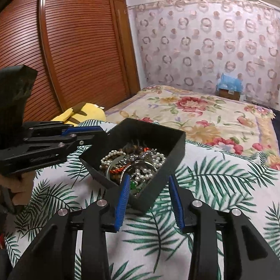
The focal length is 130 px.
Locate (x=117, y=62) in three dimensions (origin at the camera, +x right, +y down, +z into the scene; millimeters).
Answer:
(-225, -732, 1092)

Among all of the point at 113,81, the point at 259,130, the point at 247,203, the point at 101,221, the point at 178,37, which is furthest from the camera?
the point at 178,37

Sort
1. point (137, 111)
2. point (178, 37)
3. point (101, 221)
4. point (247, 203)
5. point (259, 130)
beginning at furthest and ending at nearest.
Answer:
point (178, 37), point (137, 111), point (259, 130), point (247, 203), point (101, 221)

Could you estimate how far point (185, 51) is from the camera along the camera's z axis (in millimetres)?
1505

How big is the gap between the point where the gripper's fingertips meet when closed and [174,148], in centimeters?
6.7

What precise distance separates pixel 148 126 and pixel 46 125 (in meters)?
0.173

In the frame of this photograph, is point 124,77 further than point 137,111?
Yes

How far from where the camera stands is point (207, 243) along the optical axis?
0.043 metres

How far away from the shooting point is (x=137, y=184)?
18.9 centimetres

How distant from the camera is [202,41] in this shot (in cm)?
128.7

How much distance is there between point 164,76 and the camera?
195.9cm

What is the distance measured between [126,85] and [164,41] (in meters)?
1.072

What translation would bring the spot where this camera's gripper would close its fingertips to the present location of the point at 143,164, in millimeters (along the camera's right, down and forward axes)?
(-5, -5, 73)

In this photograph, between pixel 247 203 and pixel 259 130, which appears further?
pixel 259 130

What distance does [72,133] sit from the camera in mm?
149

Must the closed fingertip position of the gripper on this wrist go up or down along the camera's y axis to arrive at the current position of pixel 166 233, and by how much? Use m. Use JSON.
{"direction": "down", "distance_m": 0.077}

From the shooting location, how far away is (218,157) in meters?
0.207

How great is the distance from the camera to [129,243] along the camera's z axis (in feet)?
0.437

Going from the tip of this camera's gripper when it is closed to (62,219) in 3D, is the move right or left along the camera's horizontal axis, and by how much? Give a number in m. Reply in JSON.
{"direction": "left", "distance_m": 0.058}

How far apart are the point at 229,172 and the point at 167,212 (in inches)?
4.76

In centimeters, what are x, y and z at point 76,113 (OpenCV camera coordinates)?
(-35.7, -14.7, 66.8)

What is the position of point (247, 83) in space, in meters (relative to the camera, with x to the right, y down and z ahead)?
(1.445, -0.800, 1.244)

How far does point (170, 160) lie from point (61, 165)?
0.855 ft

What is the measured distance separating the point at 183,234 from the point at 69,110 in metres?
0.733

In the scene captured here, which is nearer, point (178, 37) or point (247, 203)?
point (247, 203)

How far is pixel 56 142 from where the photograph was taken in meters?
0.120

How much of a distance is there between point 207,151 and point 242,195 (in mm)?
106
